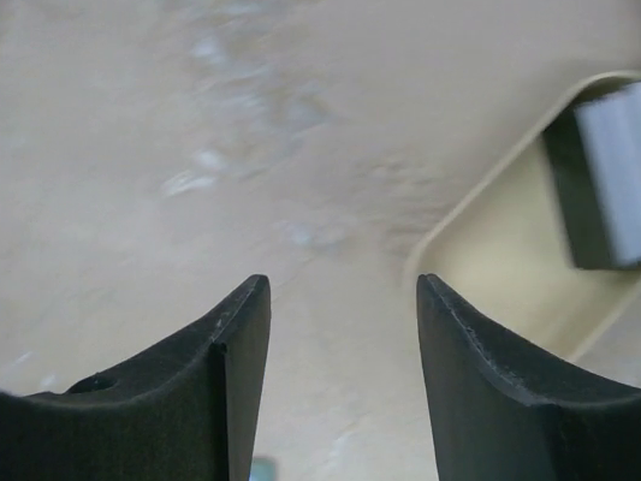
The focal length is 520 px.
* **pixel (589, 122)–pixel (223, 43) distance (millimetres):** 227
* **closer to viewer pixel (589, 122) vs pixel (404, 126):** pixel (589, 122)
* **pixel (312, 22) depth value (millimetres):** 336
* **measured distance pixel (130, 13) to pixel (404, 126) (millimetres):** 195
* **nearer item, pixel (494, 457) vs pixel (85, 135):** pixel (494, 457)
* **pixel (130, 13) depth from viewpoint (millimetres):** 346
